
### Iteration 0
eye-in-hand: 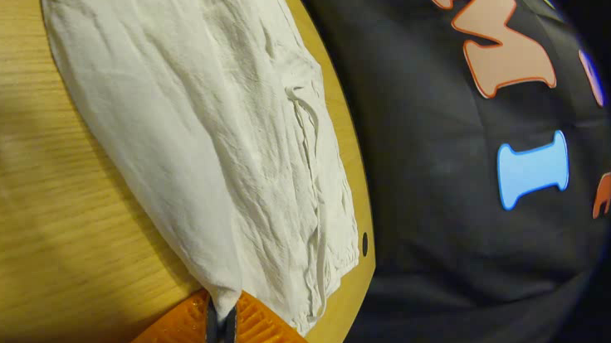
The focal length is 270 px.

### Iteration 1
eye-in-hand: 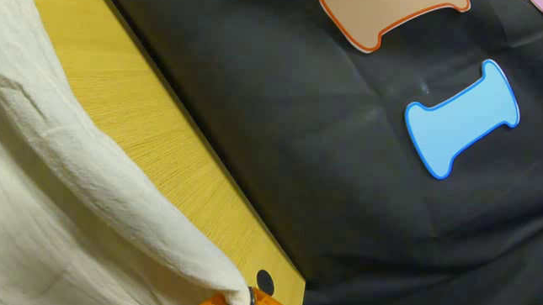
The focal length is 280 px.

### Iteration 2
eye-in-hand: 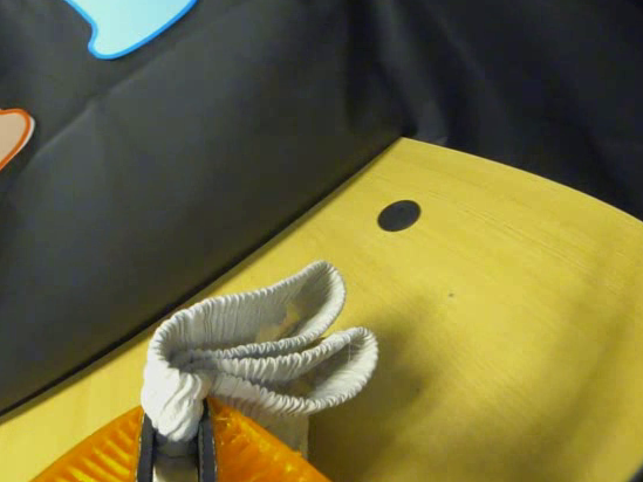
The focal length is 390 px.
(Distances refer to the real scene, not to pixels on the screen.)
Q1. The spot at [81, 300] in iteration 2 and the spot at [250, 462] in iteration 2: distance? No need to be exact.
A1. approx. 47cm

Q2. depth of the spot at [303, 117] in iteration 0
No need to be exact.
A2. approx. 29cm

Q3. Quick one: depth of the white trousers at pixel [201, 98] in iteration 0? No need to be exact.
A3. approx. 12cm

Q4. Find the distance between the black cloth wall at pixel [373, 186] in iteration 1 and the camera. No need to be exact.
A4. approx. 49cm

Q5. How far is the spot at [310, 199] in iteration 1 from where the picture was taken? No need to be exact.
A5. approx. 51cm

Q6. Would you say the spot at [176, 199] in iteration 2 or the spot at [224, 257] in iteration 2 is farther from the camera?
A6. the spot at [224, 257] in iteration 2

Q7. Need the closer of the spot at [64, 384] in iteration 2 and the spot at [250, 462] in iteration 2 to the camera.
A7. the spot at [250, 462] in iteration 2

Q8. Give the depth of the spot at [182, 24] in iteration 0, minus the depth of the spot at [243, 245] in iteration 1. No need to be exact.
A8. -34cm

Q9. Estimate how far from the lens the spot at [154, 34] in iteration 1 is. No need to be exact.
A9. approx. 47cm

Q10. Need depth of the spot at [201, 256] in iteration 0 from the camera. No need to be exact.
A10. approx. 11cm

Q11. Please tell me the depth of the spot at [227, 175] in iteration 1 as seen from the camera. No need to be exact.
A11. approx. 55cm

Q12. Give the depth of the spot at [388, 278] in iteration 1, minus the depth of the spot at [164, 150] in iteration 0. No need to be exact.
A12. 47cm

